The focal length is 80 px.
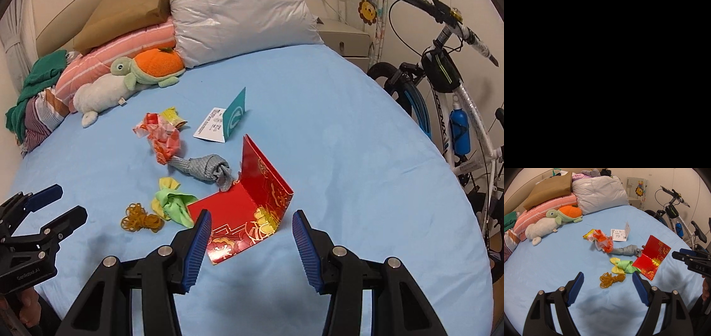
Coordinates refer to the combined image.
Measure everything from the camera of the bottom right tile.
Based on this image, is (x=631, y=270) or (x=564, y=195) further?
(x=564, y=195)

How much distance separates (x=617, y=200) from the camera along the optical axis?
0.56 metres

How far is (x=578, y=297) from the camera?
0.19 meters

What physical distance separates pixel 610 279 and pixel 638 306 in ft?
0.38

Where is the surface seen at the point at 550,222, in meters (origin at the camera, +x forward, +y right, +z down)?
(0.361, -0.351, -0.179)

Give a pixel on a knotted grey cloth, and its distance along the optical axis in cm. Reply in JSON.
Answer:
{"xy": [625, 250], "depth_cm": 27.5}

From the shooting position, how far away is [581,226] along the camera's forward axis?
0.42m

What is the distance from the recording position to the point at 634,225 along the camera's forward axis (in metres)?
0.42

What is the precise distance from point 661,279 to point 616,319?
0.635 feet

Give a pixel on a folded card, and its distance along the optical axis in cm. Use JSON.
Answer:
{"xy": [620, 233], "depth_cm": 37.1}

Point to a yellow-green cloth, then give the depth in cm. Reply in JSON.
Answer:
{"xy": [623, 266], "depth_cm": 23.1}

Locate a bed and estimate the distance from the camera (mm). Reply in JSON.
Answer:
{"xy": [542, 261], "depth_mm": 262}

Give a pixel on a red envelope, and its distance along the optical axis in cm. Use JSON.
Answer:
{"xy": [653, 256], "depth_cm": 26.3}

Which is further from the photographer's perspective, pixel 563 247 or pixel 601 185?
pixel 601 185

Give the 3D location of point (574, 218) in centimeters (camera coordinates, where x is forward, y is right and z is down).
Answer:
(43.2, -21.0, -21.2)

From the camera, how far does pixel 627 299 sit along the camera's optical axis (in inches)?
7.39

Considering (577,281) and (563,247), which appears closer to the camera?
(577,281)

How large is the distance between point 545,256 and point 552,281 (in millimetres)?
137

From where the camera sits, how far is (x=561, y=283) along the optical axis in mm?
212

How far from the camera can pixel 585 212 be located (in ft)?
1.63

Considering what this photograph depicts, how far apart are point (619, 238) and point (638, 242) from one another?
0.296 ft

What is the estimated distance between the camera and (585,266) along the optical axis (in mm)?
256
